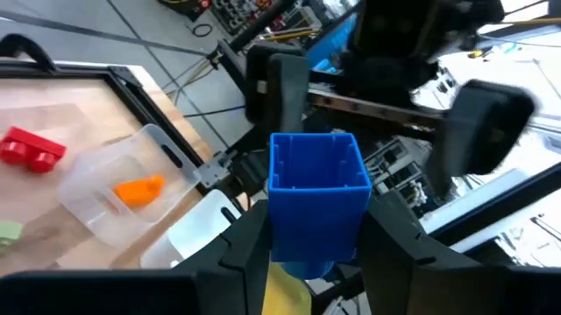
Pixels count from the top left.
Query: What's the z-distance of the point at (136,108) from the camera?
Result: 626 millimeters
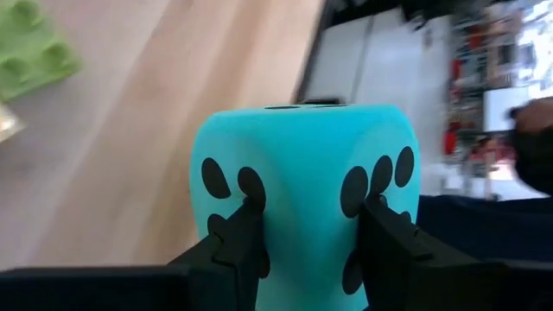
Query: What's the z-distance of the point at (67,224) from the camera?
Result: 134 millimeters
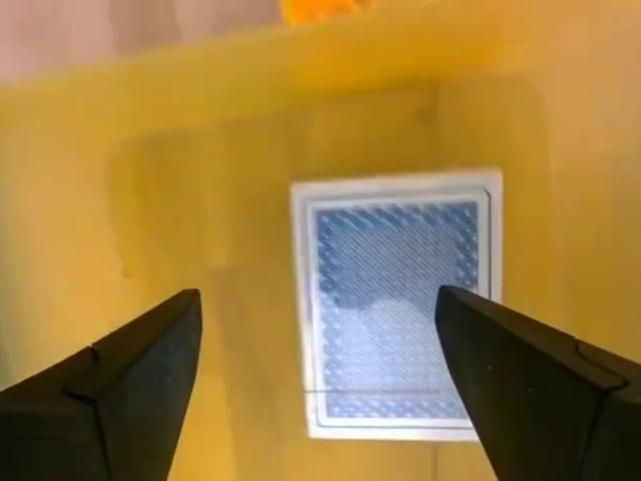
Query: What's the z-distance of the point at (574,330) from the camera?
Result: 161 millimeters
